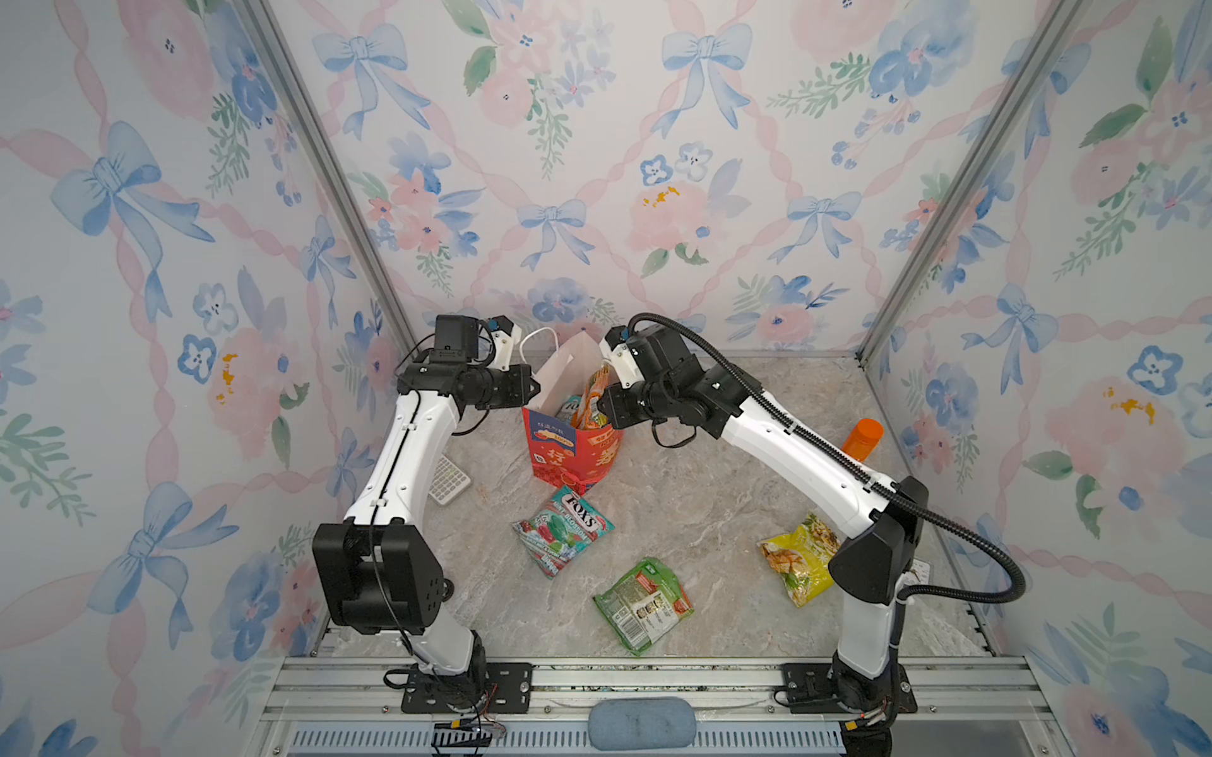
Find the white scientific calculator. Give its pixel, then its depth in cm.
(449, 479), 98.2 cm
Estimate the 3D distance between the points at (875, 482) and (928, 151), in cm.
74.2
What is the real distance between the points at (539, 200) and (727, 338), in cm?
58.4
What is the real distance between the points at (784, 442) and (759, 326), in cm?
76.3
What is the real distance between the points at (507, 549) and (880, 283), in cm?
102.0
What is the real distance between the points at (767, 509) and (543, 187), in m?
0.789
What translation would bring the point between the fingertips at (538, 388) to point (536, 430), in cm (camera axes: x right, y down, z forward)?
0.0, 7.5, -1.2
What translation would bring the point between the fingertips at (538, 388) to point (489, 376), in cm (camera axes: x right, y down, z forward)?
-5.2, -1.4, -13.2
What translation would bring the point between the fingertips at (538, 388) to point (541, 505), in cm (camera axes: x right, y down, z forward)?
-1.3, 23.5, 11.9
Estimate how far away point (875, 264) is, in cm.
106.6
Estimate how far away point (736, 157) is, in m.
0.895
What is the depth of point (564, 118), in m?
0.844
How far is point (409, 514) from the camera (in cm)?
45.8
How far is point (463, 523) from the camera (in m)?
0.939
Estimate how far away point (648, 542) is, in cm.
91.5
